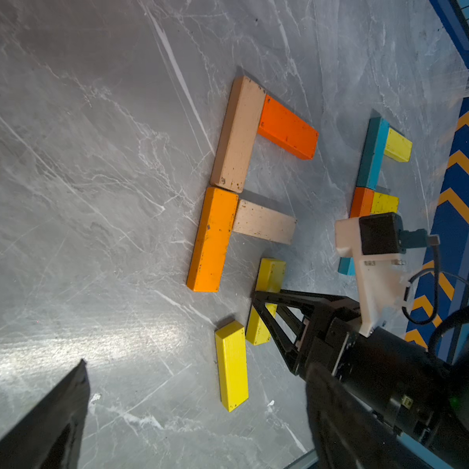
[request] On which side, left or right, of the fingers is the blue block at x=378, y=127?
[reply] right
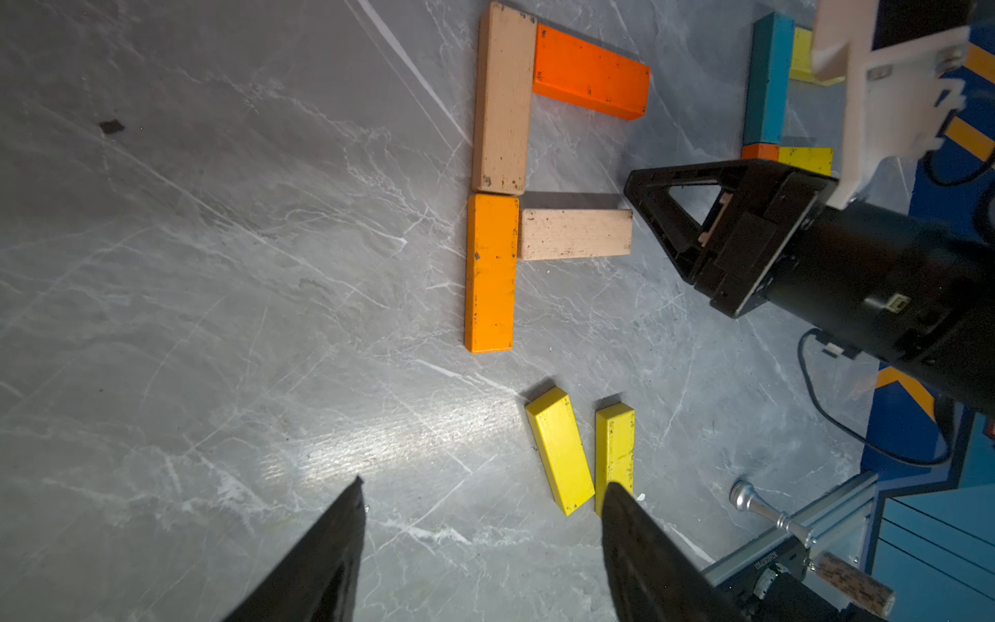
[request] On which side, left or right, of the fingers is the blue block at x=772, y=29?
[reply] right
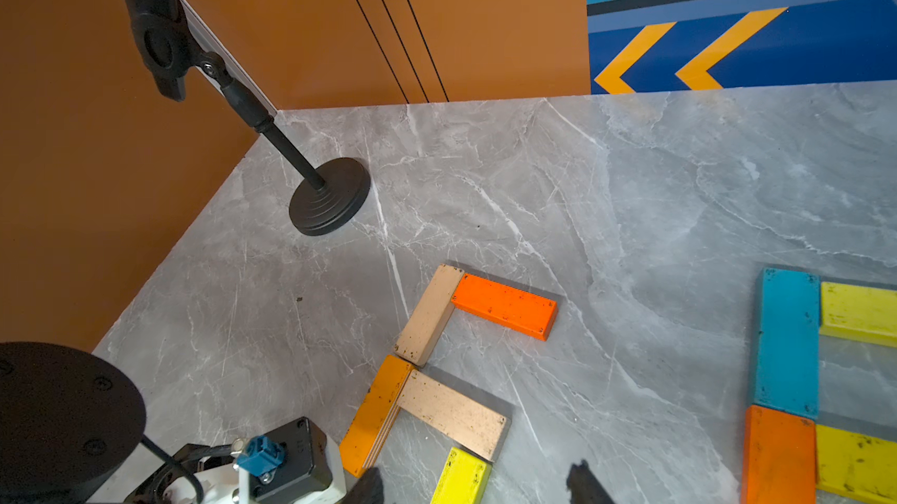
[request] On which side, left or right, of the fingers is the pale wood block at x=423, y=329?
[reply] left
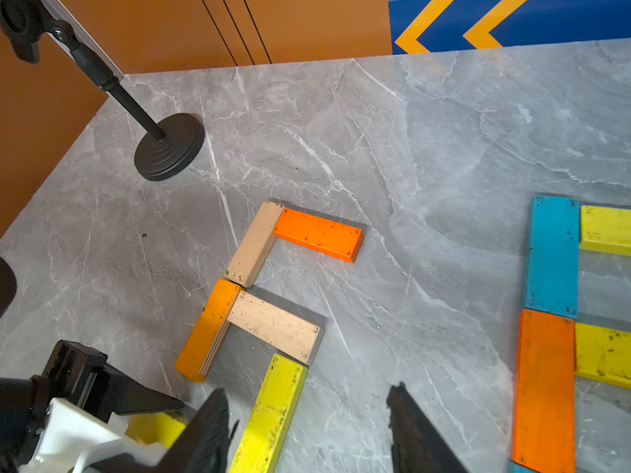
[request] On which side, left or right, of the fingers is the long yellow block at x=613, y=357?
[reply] right
